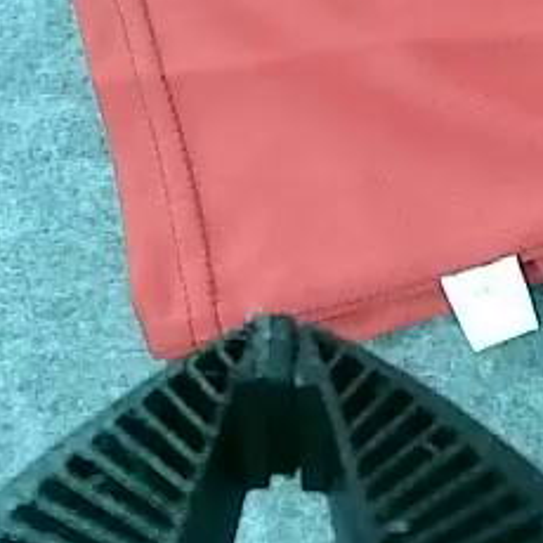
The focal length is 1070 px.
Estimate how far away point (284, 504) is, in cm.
23.8
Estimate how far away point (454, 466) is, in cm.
10.1
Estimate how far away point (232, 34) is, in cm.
26.3
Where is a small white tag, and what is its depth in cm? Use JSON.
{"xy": [489, 301], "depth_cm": 23.2}
